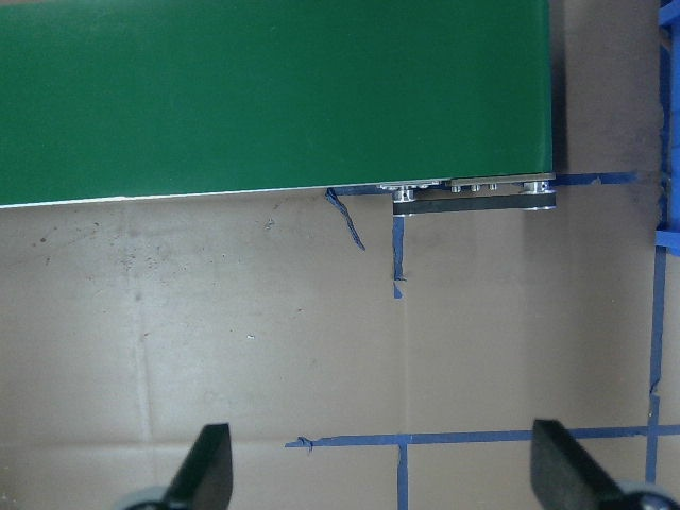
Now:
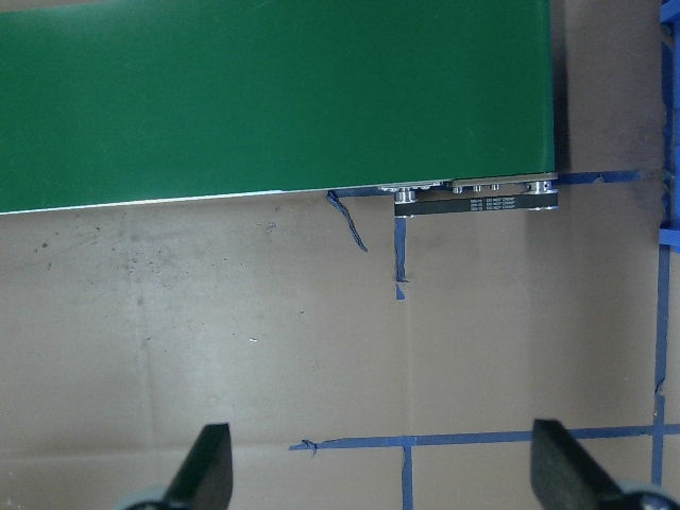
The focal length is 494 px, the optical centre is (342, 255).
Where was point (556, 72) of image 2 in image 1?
[555, 74]
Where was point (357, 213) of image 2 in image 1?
[356, 211]
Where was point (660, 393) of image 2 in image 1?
[655, 394]
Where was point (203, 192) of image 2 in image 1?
[202, 188]
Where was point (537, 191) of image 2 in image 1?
[534, 191]
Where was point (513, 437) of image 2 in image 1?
[510, 436]
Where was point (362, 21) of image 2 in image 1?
[363, 20]
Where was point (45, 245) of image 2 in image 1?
[43, 240]
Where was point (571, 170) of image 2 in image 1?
[568, 171]
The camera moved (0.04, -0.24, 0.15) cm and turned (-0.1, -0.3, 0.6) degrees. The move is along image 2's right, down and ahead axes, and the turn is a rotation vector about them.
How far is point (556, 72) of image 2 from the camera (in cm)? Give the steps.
In image 1: (555, 74)
Lens distortion: small
Without the rotation = (555, 74) rotated by (0.1, 0.3, -0.6) degrees = (556, 70)
Parallax in y = 70 - 72 = -2 px, too small to triangulate
Depth: about 42.9 cm
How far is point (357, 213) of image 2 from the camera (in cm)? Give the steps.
In image 1: (356, 211)
Lens distortion: small
Without the rotation = (356, 211) rotated by (0.1, 0.3, -0.6) degrees = (358, 210)
Parallax in y = 210 - 213 = -3 px, too small to triangulate
Depth: about 44.8 cm
